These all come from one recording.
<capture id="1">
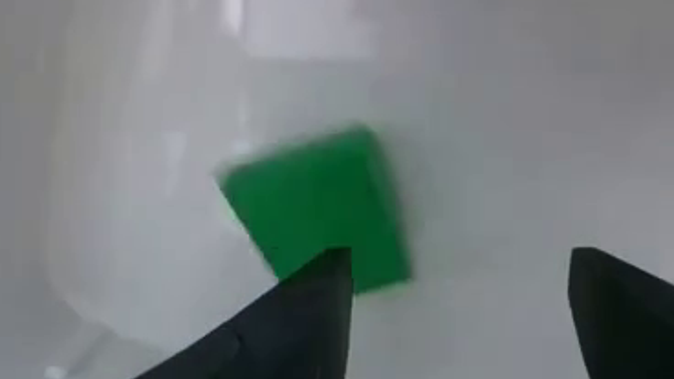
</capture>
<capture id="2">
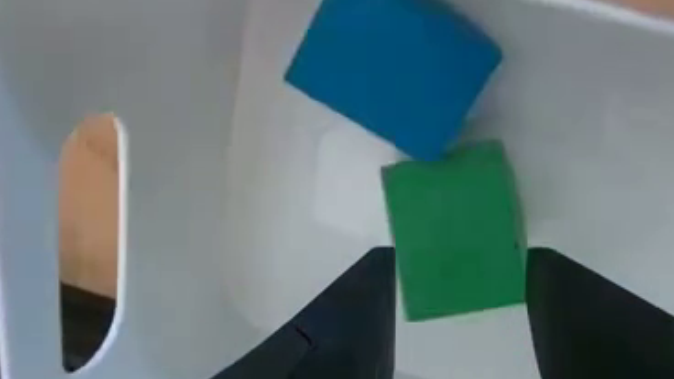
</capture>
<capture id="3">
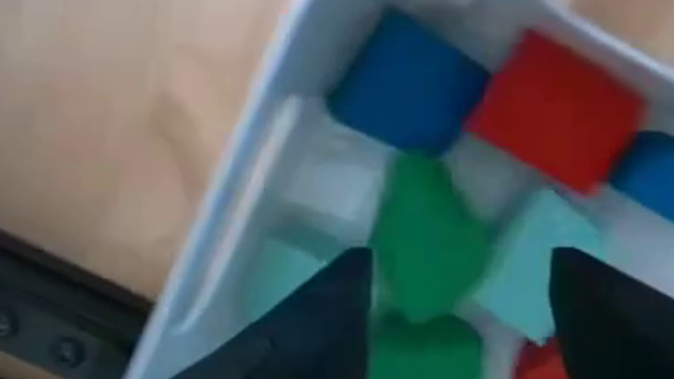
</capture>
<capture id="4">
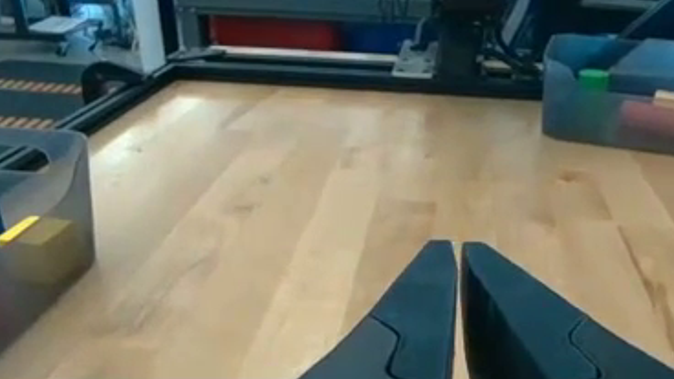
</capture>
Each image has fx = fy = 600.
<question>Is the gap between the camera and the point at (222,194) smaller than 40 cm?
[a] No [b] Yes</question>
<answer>a</answer>
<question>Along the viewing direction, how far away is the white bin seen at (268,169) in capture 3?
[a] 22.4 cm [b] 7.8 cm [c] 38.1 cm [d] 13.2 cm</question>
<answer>d</answer>
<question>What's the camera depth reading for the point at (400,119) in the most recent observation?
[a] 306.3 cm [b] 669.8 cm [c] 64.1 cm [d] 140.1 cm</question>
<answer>c</answer>
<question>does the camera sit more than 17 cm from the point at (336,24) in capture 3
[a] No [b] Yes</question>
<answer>a</answer>
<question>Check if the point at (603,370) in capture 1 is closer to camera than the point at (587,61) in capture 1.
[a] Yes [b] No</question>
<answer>a</answer>
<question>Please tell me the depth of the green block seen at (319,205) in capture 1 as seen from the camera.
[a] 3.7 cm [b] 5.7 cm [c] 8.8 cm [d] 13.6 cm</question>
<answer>d</answer>
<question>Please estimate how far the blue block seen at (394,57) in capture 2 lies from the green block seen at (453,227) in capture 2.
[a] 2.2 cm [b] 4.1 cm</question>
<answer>b</answer>
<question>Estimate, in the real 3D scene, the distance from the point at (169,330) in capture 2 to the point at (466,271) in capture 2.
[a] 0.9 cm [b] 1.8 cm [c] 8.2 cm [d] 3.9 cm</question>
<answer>c</answer>
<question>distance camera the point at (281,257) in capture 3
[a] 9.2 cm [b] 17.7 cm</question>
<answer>b</answer>
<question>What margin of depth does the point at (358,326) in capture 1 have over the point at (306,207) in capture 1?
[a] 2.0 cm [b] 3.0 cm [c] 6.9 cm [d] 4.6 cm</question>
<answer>b</answer>
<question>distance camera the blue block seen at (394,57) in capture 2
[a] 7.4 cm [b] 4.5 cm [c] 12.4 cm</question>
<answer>c</answer>
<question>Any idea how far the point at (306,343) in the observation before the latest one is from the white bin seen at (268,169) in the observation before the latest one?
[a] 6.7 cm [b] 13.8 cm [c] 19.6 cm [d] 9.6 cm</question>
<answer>a</answer>
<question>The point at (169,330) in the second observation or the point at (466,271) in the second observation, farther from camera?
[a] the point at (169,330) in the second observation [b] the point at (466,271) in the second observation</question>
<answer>a</answer>
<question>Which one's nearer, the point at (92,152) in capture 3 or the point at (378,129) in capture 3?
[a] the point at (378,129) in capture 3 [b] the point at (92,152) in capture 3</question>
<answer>a</answer>
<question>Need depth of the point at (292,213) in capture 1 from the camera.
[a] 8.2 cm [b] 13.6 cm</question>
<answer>b</answer>
